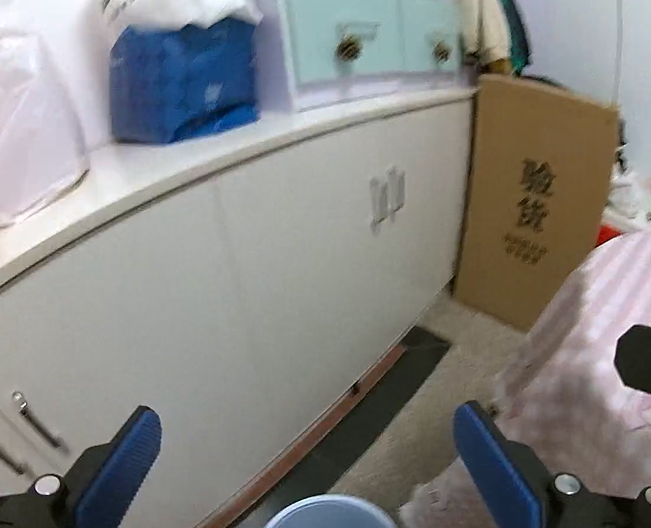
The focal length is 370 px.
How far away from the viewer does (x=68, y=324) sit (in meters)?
0.330

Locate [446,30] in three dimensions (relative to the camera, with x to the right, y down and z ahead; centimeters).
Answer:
(37.5, -72.5, 90.8)

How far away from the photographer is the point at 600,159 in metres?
0.771

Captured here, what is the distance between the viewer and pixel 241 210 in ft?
1.588

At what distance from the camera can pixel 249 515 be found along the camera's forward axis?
0.720m

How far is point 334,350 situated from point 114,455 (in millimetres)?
760

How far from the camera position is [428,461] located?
813 mm

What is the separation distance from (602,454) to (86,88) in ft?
3.118

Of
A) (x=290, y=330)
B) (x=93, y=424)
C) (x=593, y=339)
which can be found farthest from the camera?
(x=290, y=330)

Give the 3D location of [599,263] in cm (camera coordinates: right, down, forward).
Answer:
(29.3, -1.0, 31.0)

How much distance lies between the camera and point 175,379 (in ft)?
1.578

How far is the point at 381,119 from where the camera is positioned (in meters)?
0.664

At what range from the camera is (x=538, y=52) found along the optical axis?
119.3cm

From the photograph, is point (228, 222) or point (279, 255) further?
point (279, 255)

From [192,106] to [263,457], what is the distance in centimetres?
74.2

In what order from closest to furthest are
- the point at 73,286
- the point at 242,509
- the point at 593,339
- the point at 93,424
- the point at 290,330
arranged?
the point at 593,339, the point at 73,286, the point at 93,424, the point at 290,330, the point at 242,509

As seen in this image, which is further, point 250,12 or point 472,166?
point 472,166

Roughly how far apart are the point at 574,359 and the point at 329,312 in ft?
1.801

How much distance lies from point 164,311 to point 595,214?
3.648ft

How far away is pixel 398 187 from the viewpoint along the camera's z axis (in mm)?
790

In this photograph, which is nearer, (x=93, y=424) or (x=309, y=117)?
(x=93, y=424)

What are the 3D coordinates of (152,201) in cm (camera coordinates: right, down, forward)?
(-19.5, -7.6, 38.1)

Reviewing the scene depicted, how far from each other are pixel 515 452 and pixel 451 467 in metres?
0.362
